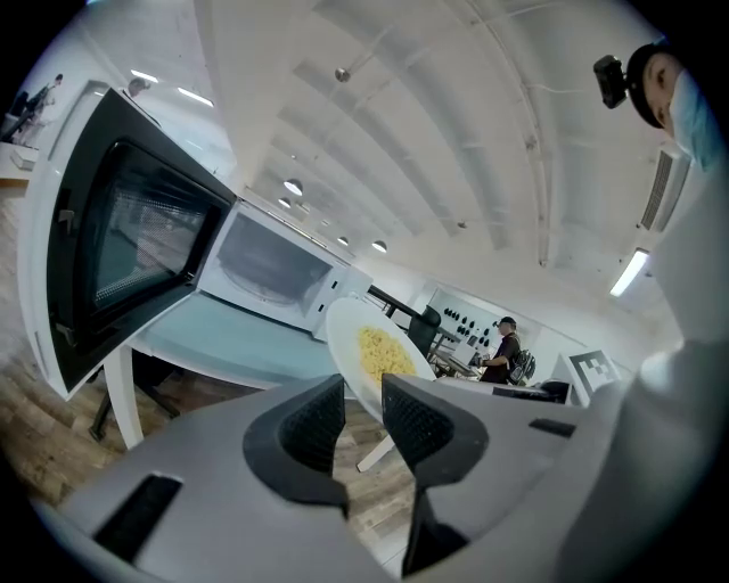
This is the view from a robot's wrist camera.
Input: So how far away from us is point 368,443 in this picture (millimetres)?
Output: 1034
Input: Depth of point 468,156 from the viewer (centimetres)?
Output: 216.8
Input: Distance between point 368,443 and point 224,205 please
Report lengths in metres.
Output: 1.548
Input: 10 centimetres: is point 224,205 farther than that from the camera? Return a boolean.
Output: true
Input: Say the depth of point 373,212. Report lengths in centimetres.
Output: 538.7
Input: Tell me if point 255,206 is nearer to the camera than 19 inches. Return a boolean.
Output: true
